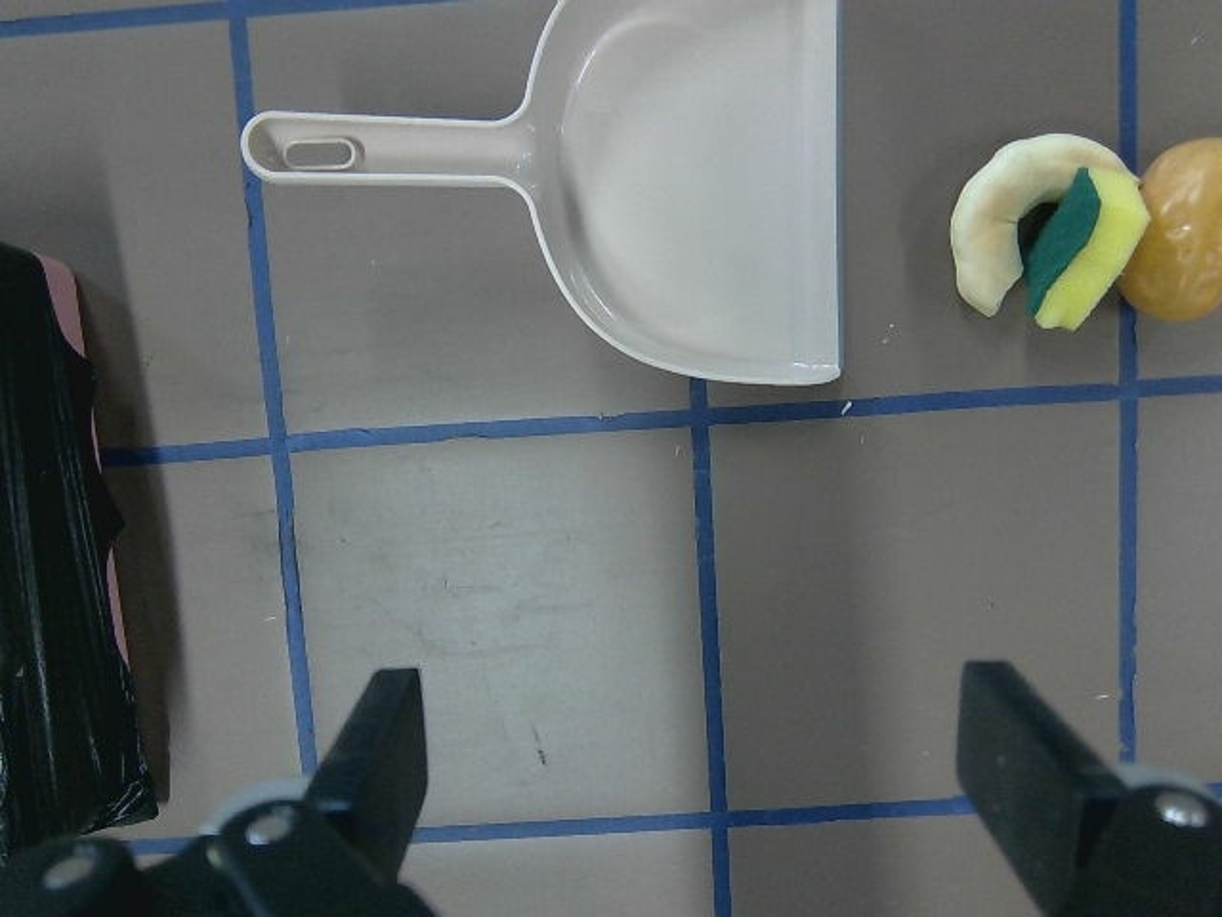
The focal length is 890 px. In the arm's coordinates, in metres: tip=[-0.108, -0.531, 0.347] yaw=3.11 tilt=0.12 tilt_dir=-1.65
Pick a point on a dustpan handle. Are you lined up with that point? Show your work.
Dustpan handle: at (291, 148)
Spot straight below the gripper: (658, 469)
Error right in the image ≈ -0.169 m
Error up in the image ≈ 0.160 m
Image right, in the arm's axes = (cos(yaw), sin(yaw)) = (cos(3.11), sin(3.11)) = (-1.000, 0.032)
Image up, in the arm's axes = (-sin(yaw), cos(yaw)) = (-0.032, -1.000)
Move = error right × image right + error up × image up = -0.169 × (-1.000, 0.032) + 0.160 × (-0.032, -1.000) = (0.164, -0.165) m
New position = tip + move = (-0.108, -0.531) + (0.164, -0.165) = (0.056, -0.696) m
Length of the move = √(0.164² + (-0.165)²) = 0.233 m
Lined up (within 0.02 m)? 0.233 ≥ 0.02, so no
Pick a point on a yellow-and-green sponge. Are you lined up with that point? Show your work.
Yellow-and-green sponge: at (1083, 247)
Spot straight below the gripper: (658, 469)
Error right in the image ≈ 0.206 m
Error up in the image ≈ 0.111 m
Image right, in the arm's axes = (cos(yaw), sin(yaw)) = (cos(3.11), sin(3.11)) = (-1.000, 0.032)
Image up, in the arm's axes = (-sin(yaw), cos(yaw)) = (-0.032, -1.000)
Move = error right × image right + error up × image up = 0.206 × (-1.000, 0.032) + 0.111 × (-0.032, -1.000) = (-0.210, -0.104) m
New position = tip + move = (-0.108, -0.531) + (-0.210, -0.104) = (-0.318, -0.635) m
Length of the move = √((-0.210)² + (-0.104)²) = 0.234 m
Lined up (within 0.02 m)? 0.234 ≥ 0.02, so no
